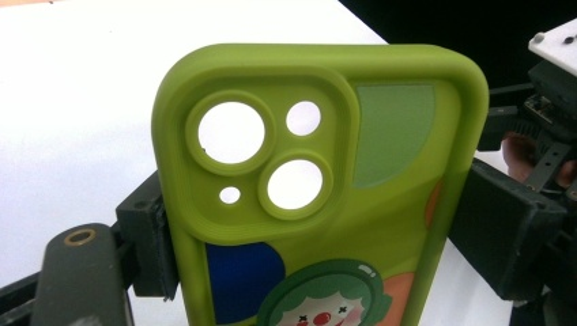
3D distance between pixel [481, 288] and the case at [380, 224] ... 28 centimetres
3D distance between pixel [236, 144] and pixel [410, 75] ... 22 centimetres
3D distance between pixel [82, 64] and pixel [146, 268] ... 26 centimetres
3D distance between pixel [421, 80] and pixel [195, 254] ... 6 centimetres
